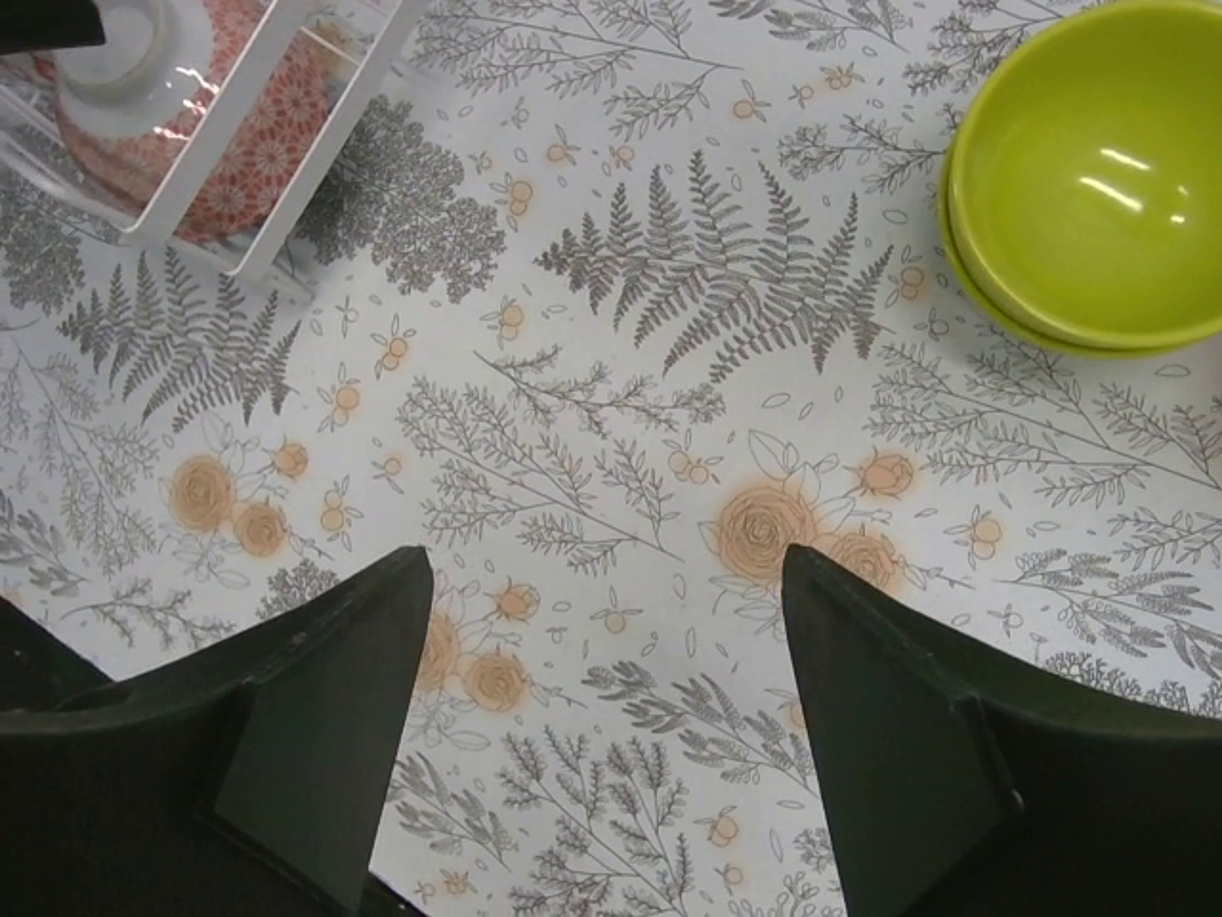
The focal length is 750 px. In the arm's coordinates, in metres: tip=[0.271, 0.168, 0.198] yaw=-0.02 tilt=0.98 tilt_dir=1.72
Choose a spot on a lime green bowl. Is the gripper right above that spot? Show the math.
Lime green bowl: at (1083, 201)
Spot straight below the gripper: (712, 545)
Error right in the picture: about 0.142 m
Error up in the picture: about 0.126 m
Picture right, in the arm's axes = (cos(yaw), sin(yaw)) = (cos(-0.02), sin(-0.02)) = (1.000, -0.020)
Picture up, in the arm's axes = (-sin(yaw), cos(yaw)) = (0.020, 1.000)
Move = error right * picture right + error up * picture up = 0.142 * (1.000, -0.020) + 0.126 * (0.020, 1.000) = (0.145, 0.123) m
Goal = tip + move = (0.271, 0.168) + (0.145, 0.123) = (0.416, 0.291) m
Length of the move = sqrt(0.145^2 + 0.123^2) = 0.190 m
Lined up (within 0.02 m)? 0.190 >= 0.02, so no
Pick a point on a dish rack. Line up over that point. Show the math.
Dish rack: at (350, 46)
Spot straight below the gripper: (712, 545)
Error right in the picture: about -0.180 m
Error up in the picture: about 0.254 m
Picture right, in the arm's axes = (cos(yaw), sin(yaw)) = (cos(-0.02), sin(-0.02)) = (1.000, -0.020)
Picture up, in the arm's axes = (-sin(yaw), cos(yaw)) = (0.020, 1.000)
Move = error right * picture right + error up * picture up = -0.180 * (1.000, -0.020) + 0.254 * (0.020, 1.000) = (-0.175, 0.258) m
Goal = tip + move = (0.271, 0.168) + (-0.175, 0.258) = (0.096, 0.426) m
Length of the move = sqrt((-0.175)^2 + 0.258^2) = 0.312 m
Lined up before the move (within 0.02 m)? 0.312 >= 0.02, so no
